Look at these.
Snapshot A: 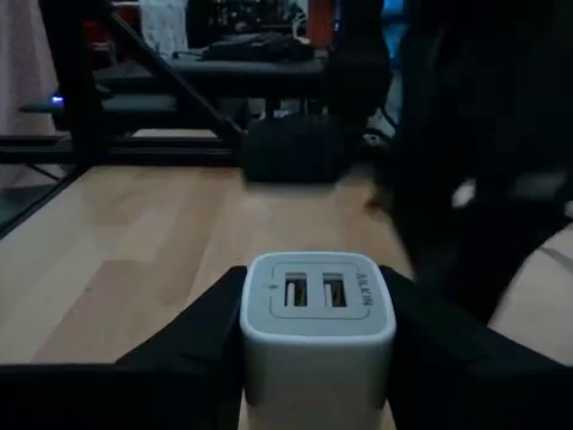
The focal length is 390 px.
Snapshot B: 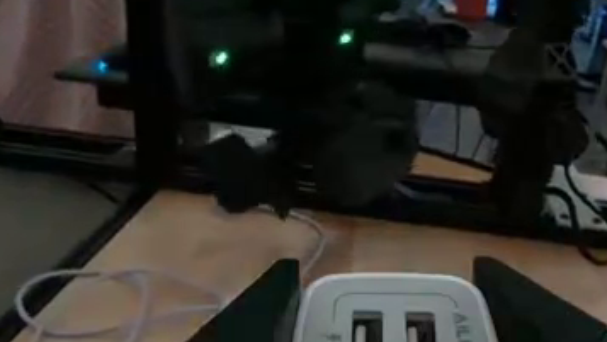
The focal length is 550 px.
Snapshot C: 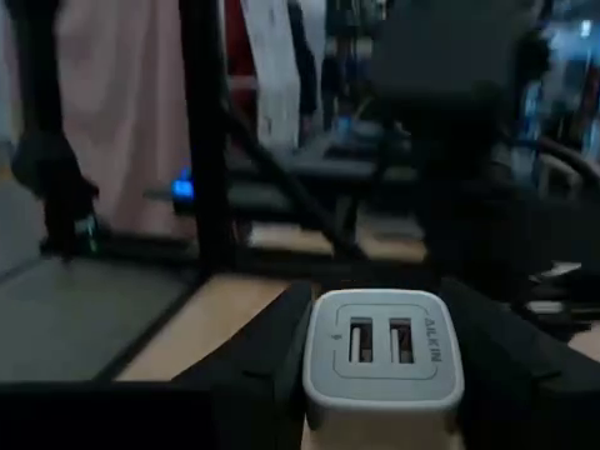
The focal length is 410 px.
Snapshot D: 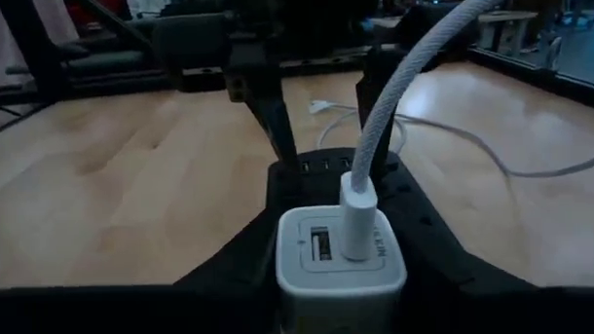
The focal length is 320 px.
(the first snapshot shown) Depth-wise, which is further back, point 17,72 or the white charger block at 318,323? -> Point 17,72.
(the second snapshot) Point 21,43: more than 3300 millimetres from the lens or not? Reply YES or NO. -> NO.
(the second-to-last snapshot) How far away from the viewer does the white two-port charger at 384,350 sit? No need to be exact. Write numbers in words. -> Seventy-four millimetres.
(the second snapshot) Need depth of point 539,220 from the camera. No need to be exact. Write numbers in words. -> Four hundred ninety-five millimetres.
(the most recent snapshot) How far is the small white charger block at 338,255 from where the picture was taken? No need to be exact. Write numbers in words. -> Seventy-seven millimetres.
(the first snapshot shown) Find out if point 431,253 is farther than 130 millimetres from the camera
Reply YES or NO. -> YES.
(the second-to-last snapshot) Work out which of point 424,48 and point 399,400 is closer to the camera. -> Point 399,400.
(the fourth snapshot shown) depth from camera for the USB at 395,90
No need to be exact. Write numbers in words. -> Seventy-six millimetres.
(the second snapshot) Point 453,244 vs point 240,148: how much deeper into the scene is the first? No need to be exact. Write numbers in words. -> Ninety-eight millimetres.
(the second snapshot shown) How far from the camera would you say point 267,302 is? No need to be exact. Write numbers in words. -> Eighty-three millimetres.
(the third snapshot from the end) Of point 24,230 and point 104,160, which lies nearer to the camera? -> Point 24,230.
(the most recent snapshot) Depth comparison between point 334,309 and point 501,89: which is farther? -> Point 501,89.
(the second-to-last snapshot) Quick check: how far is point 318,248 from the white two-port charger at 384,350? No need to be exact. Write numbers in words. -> Five hundred thirty millimetres.
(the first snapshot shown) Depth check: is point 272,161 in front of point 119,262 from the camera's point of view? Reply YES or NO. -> YES.
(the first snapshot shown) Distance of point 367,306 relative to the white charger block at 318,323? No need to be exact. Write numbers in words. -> Eleven millimetres.
